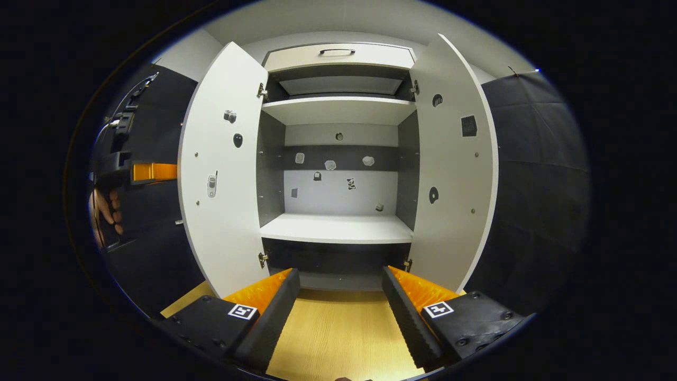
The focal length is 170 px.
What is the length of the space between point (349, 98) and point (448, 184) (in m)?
0.381

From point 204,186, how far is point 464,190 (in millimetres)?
474

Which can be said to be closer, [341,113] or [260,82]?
[260,82]

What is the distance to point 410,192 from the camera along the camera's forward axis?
55.5cm

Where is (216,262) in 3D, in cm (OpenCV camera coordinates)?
(-26.2, 16.3, 26.4)

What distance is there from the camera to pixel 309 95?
66.7cm

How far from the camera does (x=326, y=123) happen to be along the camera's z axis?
671 millimetres

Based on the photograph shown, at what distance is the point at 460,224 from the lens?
240 millimetres

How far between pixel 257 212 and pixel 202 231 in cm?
25.3

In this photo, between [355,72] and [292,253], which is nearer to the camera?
[355,72]

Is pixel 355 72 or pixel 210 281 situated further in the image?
pixel 355 72

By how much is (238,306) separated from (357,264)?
24.89 inches

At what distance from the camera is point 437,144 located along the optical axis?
31.9 cm

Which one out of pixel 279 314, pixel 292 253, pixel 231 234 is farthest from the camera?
pixel 292 253

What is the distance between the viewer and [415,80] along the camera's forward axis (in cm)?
35.5

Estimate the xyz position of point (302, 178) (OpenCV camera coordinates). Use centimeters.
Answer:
(-16.3, -8.0, 72.6)

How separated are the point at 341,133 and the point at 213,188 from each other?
563mm

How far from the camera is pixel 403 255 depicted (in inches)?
20.63

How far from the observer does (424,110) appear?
0.352 m

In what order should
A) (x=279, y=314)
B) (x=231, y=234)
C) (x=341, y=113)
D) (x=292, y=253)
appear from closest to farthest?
(x=279, y=314) < (x=231, y=234) < (x=341, y=113) < (x=292, y=253)

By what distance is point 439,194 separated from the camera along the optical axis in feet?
1.054

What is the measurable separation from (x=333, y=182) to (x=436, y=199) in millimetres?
460

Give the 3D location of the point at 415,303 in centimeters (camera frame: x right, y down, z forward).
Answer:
(4.9, 7.9, 7.9)
